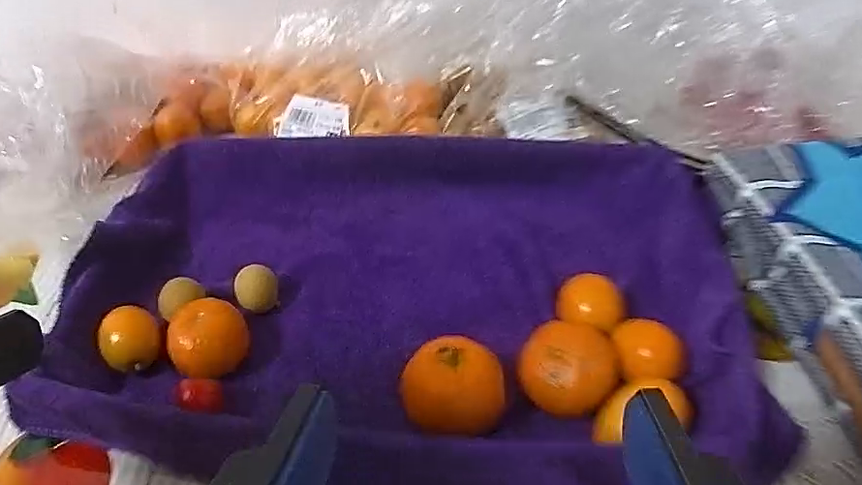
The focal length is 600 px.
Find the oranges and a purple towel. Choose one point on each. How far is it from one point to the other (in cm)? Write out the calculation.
Oranges: pixel (570, 365), depth ≈ 23.9 cm
Purple towel: pixel (430, 208), depth ≈ 36.0 cm
Gap across the image ≈ 9.8 cm
Depth gap = 36.0 - 23.9 = 12.1 cm
Total distance = sqrt(gap across the image^2 + depth gap^2) = sqrt(9.8^2 + 12.1^2) = 15.6 cm
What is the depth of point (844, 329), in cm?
23.0
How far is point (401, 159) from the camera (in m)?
0.366
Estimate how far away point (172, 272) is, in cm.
32.2
